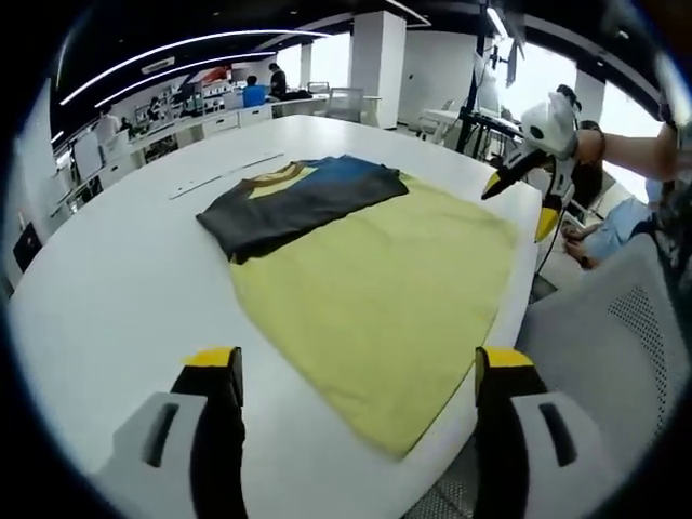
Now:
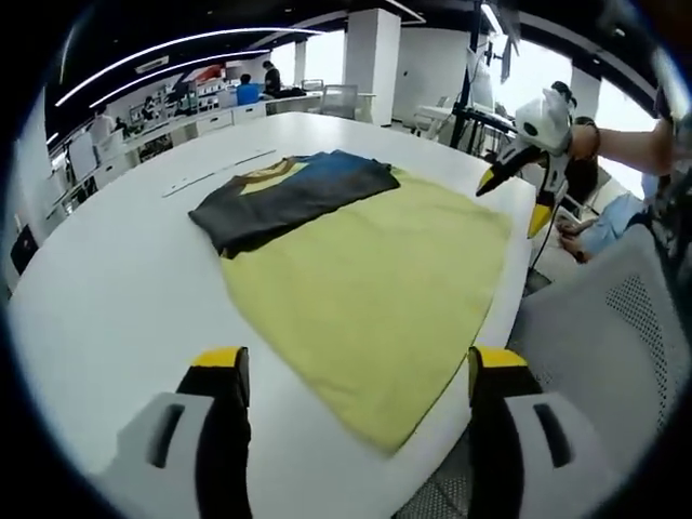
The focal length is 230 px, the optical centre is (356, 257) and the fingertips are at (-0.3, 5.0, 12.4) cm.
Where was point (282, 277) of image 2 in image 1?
[292, 283]
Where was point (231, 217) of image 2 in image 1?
[240, 222]
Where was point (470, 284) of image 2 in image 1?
[477, 293]
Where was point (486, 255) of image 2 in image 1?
[491, 264]
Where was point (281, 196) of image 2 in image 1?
[290, 201]
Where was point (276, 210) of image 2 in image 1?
[285, 215]
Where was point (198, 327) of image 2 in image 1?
[206, 331]
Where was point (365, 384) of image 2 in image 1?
[374, 391]
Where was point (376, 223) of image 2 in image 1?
[385, 230]
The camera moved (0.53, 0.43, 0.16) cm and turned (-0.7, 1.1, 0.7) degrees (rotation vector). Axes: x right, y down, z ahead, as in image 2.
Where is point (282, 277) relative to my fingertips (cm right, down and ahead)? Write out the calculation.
Match in image 1: (292, 283)
Lens distortion: small
With the camera's turn undone = (292, 283) rotated by (0.7, -1.1, -0.7) degrees = (288, 281)
Disparity in x = 288 - 282 = 6 px, too small to triangulate
Estimated depth ≈ 21.3 cm
Right of the camera ≈ -7.1 cm
Down from the camera ≈ 1.9 cm
From the fingertips = (right, down, depth) - fingertips = (-7.1, 1.9, 21.3) - (-0.3, 5.0, 12.4) = (-6.8, -3.1, 8.9) cm
Would the fingertips close on that exact spot? no
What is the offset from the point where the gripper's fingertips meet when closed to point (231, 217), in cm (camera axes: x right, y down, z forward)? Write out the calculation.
Match in image 1: (240, 222)
Lens distortion: too large to triangulate
Estimated depth ≈ 27.3 cm
Right of the camera ≈ -16.7 cm
Down from the camera ≈ -5.3 cm
From the fingertips = (right, down, depth) - fingertips = (-16.7, -5.3, 27.3) - (-0.3, 5.0, 12.4) = (-16.4, -10.3, 14.9) cm
Would the fingertips close on that exact spot? no
